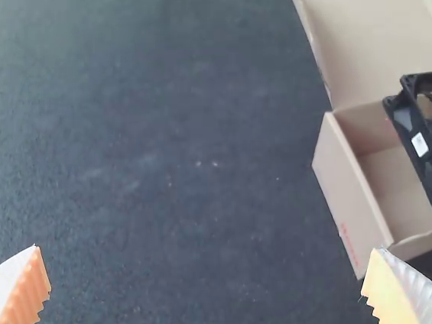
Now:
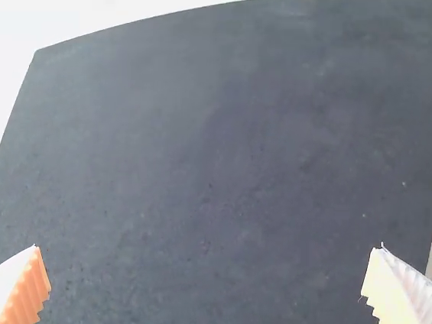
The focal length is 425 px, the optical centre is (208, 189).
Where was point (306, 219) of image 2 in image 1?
[245, 54]
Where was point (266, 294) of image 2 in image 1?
[222, 101]
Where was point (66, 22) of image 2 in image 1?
out of view
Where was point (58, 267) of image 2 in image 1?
[51, 109]
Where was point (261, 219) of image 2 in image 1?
[210, 56]
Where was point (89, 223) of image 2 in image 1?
[74, 75]
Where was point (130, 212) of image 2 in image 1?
[107, 62]
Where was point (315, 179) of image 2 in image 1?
[249, 31]
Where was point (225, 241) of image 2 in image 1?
[185, 71]
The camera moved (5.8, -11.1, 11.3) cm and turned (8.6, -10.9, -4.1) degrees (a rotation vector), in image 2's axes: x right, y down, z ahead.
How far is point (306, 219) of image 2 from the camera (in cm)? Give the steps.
Same point in image 1: (245, 54)
Lens distortion: too large to triangulate
Depth ~ 38.1 cm
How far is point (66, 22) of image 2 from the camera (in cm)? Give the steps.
Same point in image 1: out of view, so can't triangulate
Depth ~ 76.1 cm
